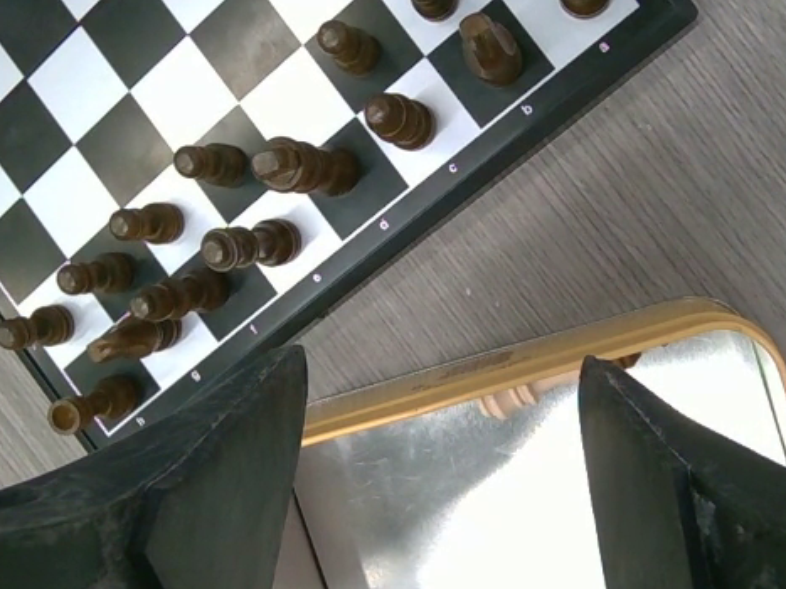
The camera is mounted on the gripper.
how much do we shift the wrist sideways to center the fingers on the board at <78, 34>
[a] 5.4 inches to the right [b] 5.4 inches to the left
b
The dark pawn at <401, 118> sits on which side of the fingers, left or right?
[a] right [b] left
b
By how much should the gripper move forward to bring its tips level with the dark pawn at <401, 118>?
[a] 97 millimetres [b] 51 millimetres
a
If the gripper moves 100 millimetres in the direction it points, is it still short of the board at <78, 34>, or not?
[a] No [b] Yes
b
